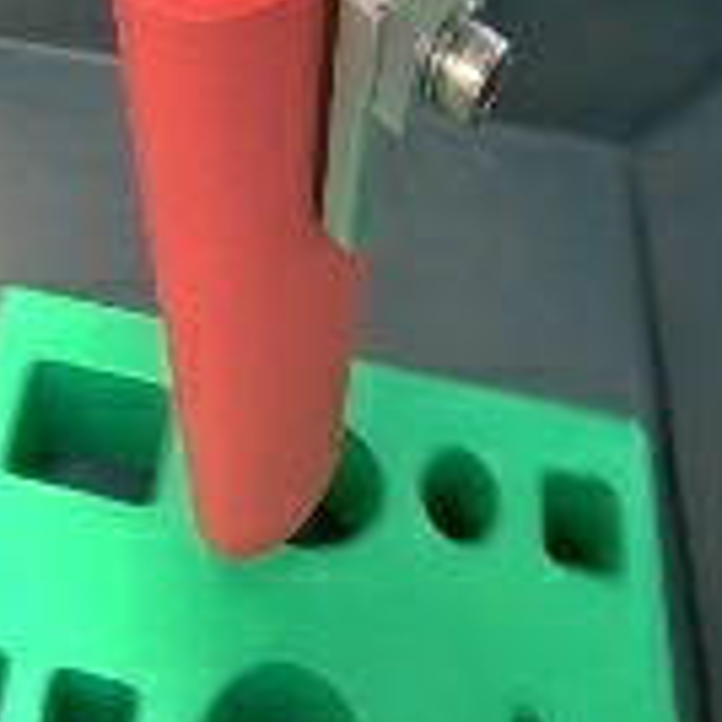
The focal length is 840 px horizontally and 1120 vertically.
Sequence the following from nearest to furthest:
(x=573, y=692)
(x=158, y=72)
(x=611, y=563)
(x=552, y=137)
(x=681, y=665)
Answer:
1. (x=158, y=72)
2. (x=573, y=692)
3. (x=611, y=563)
4. (x=681, y=665)
5. (x=552, y=137)

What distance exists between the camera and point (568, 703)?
26.7 cm

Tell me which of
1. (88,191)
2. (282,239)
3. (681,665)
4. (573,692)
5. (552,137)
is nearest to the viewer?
(282,239)

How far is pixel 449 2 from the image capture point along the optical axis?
0.346ft

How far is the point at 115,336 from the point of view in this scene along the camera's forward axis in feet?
0.959

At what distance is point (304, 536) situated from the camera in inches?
12.59

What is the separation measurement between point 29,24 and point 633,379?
317mm

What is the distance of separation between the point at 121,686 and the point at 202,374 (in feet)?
0.391

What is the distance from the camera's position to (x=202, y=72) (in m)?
0.107

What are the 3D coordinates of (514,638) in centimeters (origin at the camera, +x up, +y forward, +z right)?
(-6.3, 27.2, 4.6)

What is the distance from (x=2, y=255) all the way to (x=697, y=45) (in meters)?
0.326

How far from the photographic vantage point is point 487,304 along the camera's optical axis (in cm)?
38.8

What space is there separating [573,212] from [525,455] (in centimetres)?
15.0

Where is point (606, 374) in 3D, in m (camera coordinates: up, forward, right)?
(-0.003, 0.383, 0.103)

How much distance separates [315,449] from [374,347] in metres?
0.175

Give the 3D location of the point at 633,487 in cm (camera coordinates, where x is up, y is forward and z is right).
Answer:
(-3.1, 30.2, 9.0)

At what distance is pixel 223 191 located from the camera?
124mm

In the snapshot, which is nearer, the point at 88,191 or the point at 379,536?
the point at 379,536

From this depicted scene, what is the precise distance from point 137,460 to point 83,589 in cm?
7.1

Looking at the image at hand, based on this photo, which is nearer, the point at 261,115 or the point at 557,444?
the point at 261,115

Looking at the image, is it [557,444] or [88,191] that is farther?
[88,191]

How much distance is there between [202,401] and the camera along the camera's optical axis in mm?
168

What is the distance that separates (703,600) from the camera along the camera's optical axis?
338mm
